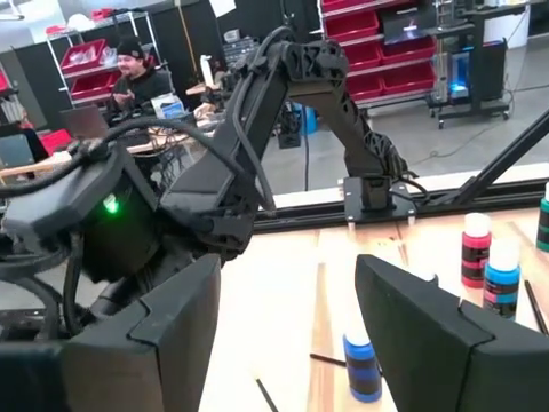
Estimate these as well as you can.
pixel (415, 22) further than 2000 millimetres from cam Yes.
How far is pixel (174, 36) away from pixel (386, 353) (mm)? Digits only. 4823
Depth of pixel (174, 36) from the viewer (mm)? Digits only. 4294
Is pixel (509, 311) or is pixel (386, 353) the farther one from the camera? pixel (509, 311)
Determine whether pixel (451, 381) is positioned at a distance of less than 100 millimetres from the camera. Yes.
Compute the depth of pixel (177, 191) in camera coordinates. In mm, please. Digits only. 308
